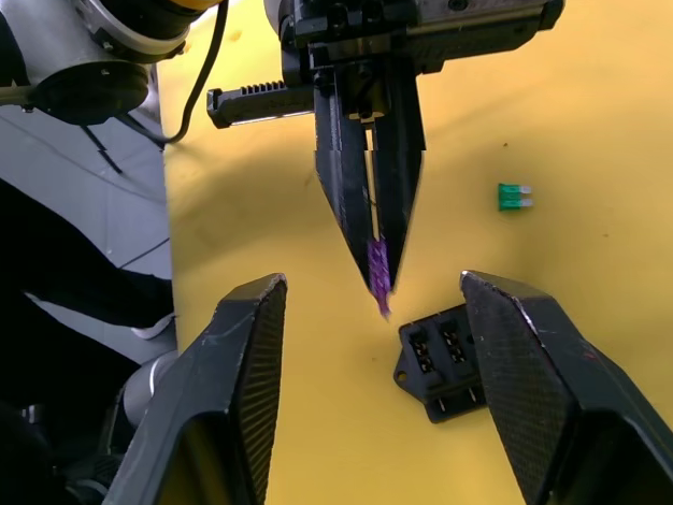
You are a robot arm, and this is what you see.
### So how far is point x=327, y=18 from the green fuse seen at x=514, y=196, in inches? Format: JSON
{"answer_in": 6.6}

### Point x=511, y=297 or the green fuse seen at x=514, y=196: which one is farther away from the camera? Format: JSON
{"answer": "green fuse seen at x=514, y=196"}

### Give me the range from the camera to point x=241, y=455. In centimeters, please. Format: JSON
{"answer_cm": 6.2}

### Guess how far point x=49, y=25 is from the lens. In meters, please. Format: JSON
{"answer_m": 0.225}

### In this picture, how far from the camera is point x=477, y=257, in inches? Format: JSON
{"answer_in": 9.4}

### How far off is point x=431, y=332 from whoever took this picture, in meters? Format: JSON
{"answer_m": 0.208}

